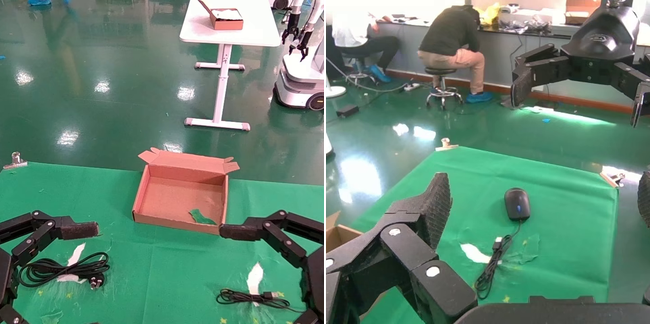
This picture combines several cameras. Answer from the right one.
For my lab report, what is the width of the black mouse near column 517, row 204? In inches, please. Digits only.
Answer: 2.4
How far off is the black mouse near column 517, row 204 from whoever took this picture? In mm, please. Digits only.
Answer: 755
